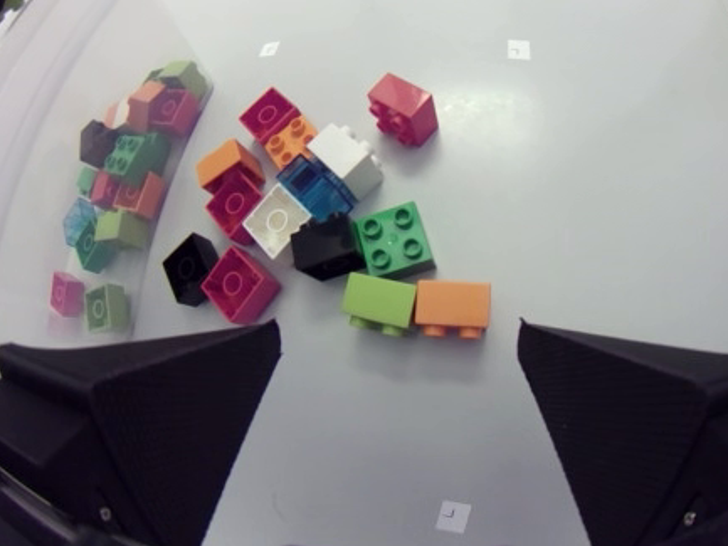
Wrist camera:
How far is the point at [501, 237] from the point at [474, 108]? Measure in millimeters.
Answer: The distance of the point at [501, 237] from the point at [474, 108] is about 83 millimeters.
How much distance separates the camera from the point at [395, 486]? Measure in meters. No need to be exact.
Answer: Seen from the camera, the point at [395, 486] lies at a depth of 0.18 meters.
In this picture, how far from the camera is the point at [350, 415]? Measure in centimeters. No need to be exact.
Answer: The point at [350, 415] is at a depth of 19 centimeters.
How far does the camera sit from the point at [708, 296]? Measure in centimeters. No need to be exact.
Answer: The camera is separated from the point at [708, 296] by 14 centimeters.
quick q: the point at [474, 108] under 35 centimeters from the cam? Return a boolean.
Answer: true
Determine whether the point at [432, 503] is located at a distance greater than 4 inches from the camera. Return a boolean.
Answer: true
